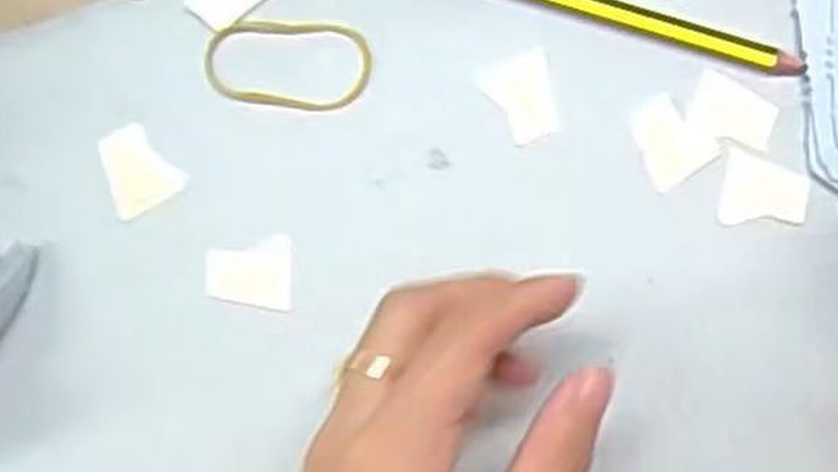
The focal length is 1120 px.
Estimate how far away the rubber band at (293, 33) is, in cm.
37.4
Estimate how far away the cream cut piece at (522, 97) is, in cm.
37.1
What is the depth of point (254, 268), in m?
0.367
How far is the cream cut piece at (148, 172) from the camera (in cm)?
36.9
